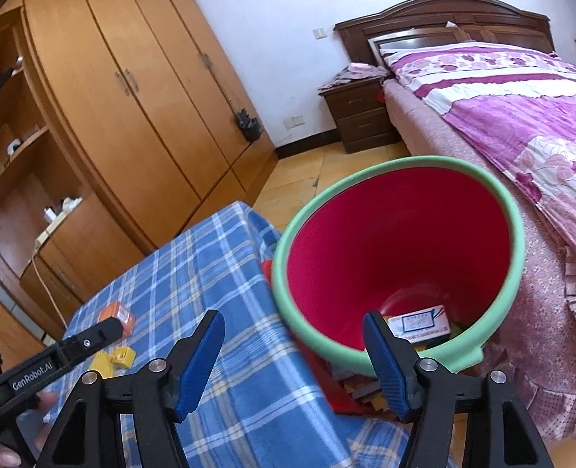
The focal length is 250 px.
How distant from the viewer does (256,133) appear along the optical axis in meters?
1.809

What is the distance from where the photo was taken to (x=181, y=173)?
117.5 centimetres

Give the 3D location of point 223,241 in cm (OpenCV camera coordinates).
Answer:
(-10.3, 1.1, 39.9)

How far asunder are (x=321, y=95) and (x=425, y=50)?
830mm

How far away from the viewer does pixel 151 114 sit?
1016mm

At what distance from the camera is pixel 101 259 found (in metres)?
0.800

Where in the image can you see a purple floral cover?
(549,131)

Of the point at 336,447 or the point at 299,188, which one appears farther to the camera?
the point at 299,188

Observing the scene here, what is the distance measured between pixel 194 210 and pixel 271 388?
1.193 m

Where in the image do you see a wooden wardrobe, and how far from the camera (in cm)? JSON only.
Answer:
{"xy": [137, 90], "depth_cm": 93.1}

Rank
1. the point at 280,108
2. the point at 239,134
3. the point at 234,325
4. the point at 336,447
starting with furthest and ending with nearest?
the point at 280,108
the point at 239,134
the point at 234,325
the point at 336,447

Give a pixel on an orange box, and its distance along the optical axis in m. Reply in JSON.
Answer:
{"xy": [118, 313], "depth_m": 0.309}

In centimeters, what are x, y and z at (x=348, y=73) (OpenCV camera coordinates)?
(41.9, -115.8, 153.4)

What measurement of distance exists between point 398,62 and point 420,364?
1.851m

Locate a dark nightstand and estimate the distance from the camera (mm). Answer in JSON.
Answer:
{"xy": [359, 110], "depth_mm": 1576}

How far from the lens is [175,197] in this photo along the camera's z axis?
3.681 ft

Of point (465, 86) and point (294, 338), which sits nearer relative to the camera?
point (294, 338)

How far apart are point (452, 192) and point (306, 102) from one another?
1993 mm

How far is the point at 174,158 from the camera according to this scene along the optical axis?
114.3 cm

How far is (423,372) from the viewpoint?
0.063 meters

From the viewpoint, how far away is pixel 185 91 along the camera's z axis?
1.257m
